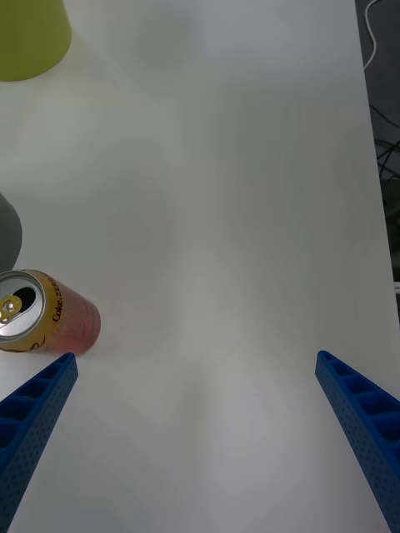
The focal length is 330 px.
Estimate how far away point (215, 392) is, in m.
0.341
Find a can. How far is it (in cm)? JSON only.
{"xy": [29, 310], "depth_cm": 23.9}
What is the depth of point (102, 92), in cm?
45.9
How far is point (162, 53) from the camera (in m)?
0.482
